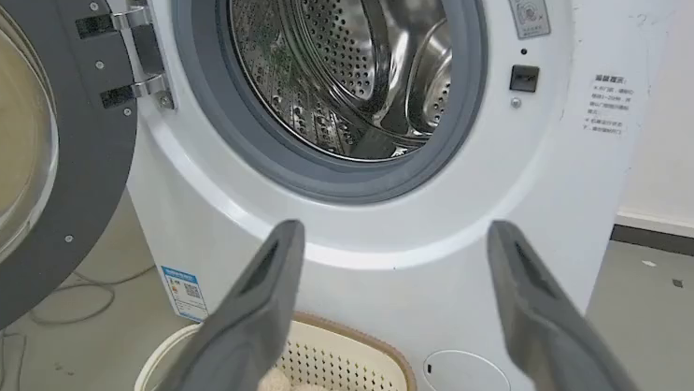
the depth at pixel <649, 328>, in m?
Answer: 0.725 m
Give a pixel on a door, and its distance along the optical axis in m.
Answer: <91, 108>, 0.496 m
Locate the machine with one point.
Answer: <586, 185>
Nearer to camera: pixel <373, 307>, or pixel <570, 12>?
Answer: Pixel <570, 12>
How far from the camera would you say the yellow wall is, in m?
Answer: Not found
